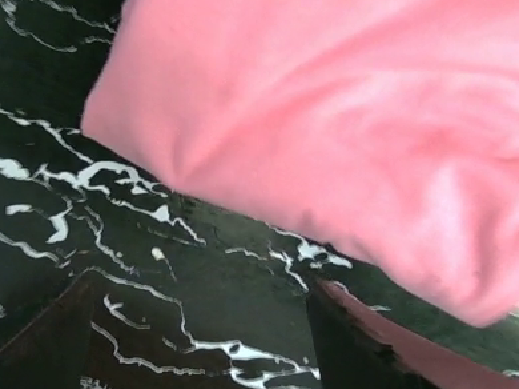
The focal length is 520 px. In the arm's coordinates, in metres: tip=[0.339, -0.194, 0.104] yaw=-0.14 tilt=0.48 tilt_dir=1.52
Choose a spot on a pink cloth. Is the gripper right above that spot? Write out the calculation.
Pink cloth: pixel (389, 80)
Where the gripper would land: (212, 191)
Offset right in the image: about 0.059 m
Offset up in the image: about 0.055 m
Image right, in the arm's axes = (cos(yaw), sin(yaw)) = (cos(-0.14), sin(-0.14)) = (0.990, -0.140)
Image up, in the arm's axes = (-sin(yaw), cos(yaw)) = (0.140, 0.990)
Move = offset right * image right + offset up * image up = 0.059 * (0.990, -0.140) + 0.055 * (0.140, 0.990) = (0.066, 0.046) m
Goal = tip + move = (0.339, -0.194) + (0.066, 0.046) = (0.405, -0.148) m
Length of the move = sqrt(0.066^2 + 0.046^2) = 0.080 m
Lined up (within 0.02 m)? 0.080 >= 0.02, so no
